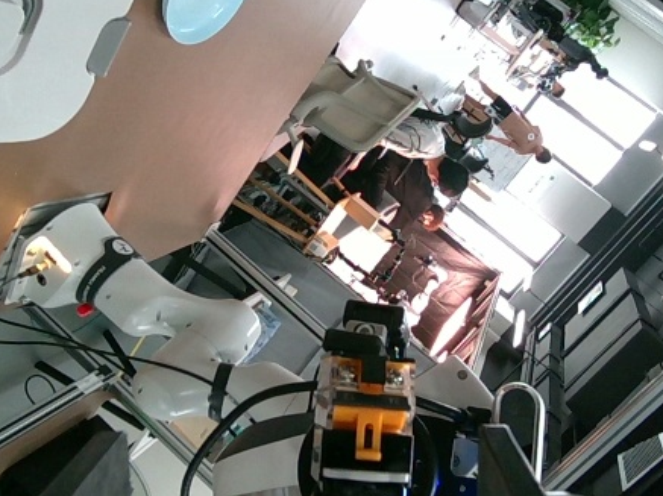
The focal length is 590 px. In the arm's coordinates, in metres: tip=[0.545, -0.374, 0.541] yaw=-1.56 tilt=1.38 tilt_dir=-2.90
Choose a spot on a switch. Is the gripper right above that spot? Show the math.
Switch: at (366, 425)
Going straight down, the gripper lands: left of the image
Offset right in the image ≈ 0.011 m
Offset up in the image ≈ -0.034 m
Image right, in the arm's axes = (cos(yaw), sin(yaw)) = (cos(-1.56), sin(-1.56)) = (0.011, -1.000)
Image up, in the arm's axes = (-sin(yaw), cos(yaw)) = (1.000, 0.011)
Move = offset right × image right + offset up × image up = 0.011 × (0.011, -1.000) + (-0.034) × (1.000, 0.011) = (-0.034, -0.011) m
New position = tip + move = (0.545, -0.374) + (-0.034, -0.011) = (0.511, -0.385) m
Length of the move = √((-0.034)² + (-0.011)²) = 0.036 m
Lined up (within 0.02 m)? 0.036 ≥ 0.02, so no
